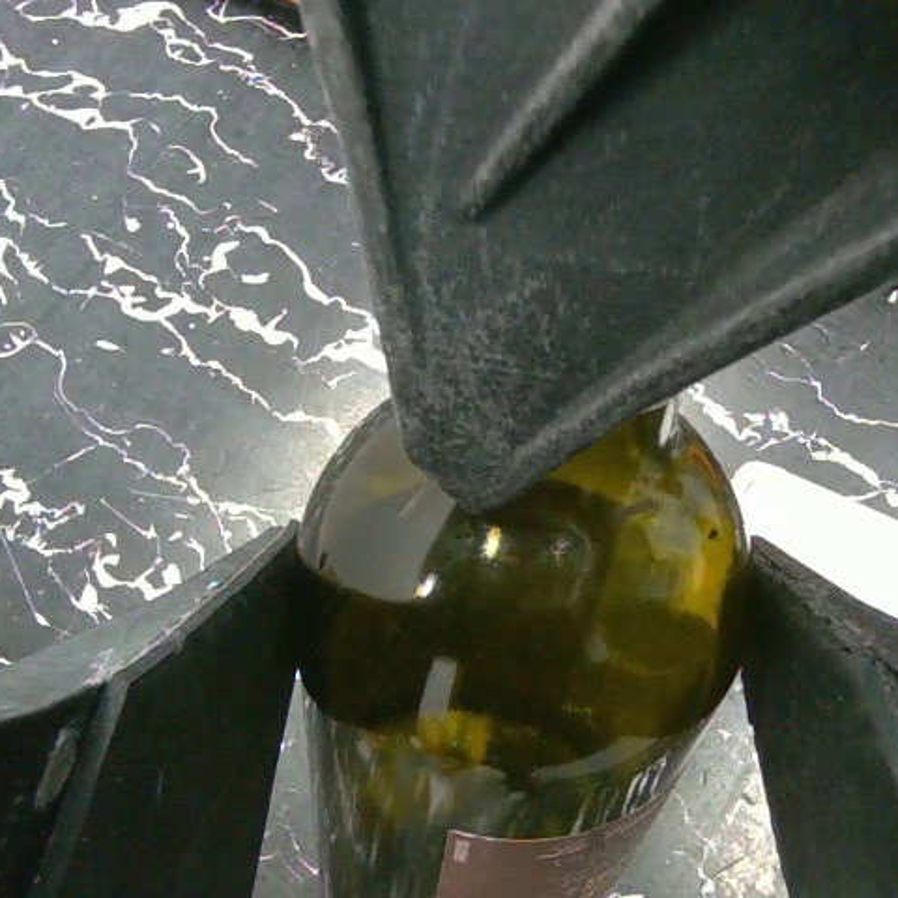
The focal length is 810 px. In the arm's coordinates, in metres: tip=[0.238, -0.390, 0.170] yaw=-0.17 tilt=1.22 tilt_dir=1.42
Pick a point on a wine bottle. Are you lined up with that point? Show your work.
Wine bottle: at (521, 631)
Going straight down, the gripper lands at: (518, 553)
Error right in the picture ≈ 0.004 m
Error up in the picture ≈ -0.020 m
Picture right, in the arm's axes = (cos(yaw), sin(yaw)) = (cos(-0.17), sin(-0.17)) = (0.986, -0.169)
Picture up, in the arm's axes = (-sin(yaw), cos(yaw)) = (0.169, 0.986)
Move = error right * picture right + error up * picture up = 0.004 * (0.986, -0.169) + (-0.020) * (0.169, 0.986) = (0.001, -0.020) m
Target = tip + move = (0.238, -0.390) + (0.001, -0.020) = (0.239, -0.410) m
Length of the move = sqrt(0.001^2 + (-0.020)^2) = 0.02002 m
Lined up (within 0.02 m)? 0.02002 >= 0.02, so no
